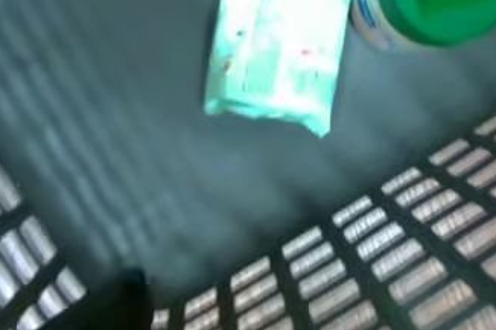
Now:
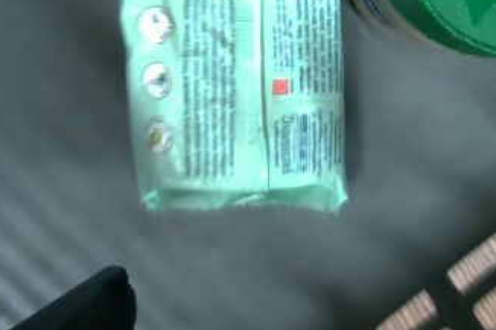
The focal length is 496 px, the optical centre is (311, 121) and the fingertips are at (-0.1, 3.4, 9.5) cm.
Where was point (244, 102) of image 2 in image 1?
[284, 57]
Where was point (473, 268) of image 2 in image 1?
[399, 185]
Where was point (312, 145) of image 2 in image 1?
[318, 90]
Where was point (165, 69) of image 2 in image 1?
[242, 28]
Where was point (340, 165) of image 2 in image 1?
[330, 108]
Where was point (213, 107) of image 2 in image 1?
[266, 55]
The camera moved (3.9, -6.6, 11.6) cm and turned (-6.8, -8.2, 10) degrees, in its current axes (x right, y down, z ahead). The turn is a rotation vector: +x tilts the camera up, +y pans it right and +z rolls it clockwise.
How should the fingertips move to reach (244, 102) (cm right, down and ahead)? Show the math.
Same point in image 1: (284, 57)
Lens distortion: small
Corrected for the turn = (284, 57) rotated by (6.8, 8.2, -10) degrees = (339, -4)
Shift in y = -4 - 102 = -106 px
Pixels from centre = -4 - 121 = -125 px
Depth = (focal length * move down - pixels from centre * move ahead) / shift = (496 * (-6.6) - (-125) * 11.6) / (-106) = (-3273.6 - (-1450)) / (-106) = -1823.6 / (-106) = 17.2 cm
Right of the camera = (x - centre x) * depth / focal length = (244 - 311) * 17.2 / 496 = -2.3 cm
Down from the camera = (y - centre y) * depth / focal length = (102 - 121) * 17.2 / 496 = -0.7 cm
Offset = (right, down, depth) - fingertips = (-2.3, -0.7, 17.2) - (-0.1, 3.4, 9.5) = (-2.2, -4.1, 7.7) cm
Would closing now pinch that exact spot? no
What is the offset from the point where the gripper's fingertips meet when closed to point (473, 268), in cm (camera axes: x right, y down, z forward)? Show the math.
Same point in image 1: (399, 185)
Lens distortion: small
Corrected for the turn = (399, 185) rotated by (6.8, 8.2, -10) degrees = (479, 104)
Shift in y = 104 - 268 = -164 px
Pixels from centre = 104 - 121 = -17 px
Depth = (focal length * move down - pixels from centre * move ahead) / shift = (496 * (-6.6) - (-17) * 11.6) / (-164) = (-3273.6 - (-197.2)) / (-164) = -3076.4 / (-164) = 18.8 cm
Right of the camera = (x - centre x) * depth / focal length = (473 - 311) * 18.8 / 496 = 6.1 cm
Down from the camera = (y - centre y) * depth / focal length = (268 - 121) * 18.8 / 496 = 5.6 cm
Offset = (right, down, depth) - fingertips = (6.1, 5.6, 18.8) - (-0.1, 3.4, 9.5) = (6.2, 2.2, 9.3) cm
Would closing now pinch that exact spot? no
